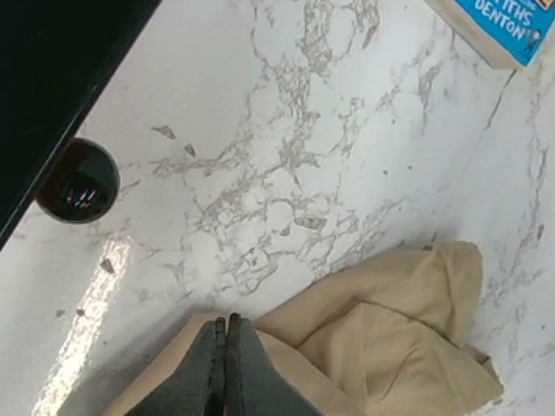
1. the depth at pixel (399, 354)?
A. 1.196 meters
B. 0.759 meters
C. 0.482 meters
C
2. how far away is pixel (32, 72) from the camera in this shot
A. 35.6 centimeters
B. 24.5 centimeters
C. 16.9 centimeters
C
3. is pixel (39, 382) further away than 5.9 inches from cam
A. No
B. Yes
B
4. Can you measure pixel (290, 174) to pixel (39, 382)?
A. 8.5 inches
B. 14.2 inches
A
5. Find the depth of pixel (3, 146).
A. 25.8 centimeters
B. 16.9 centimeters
B
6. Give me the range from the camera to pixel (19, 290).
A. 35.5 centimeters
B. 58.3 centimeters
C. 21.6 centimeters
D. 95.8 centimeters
A
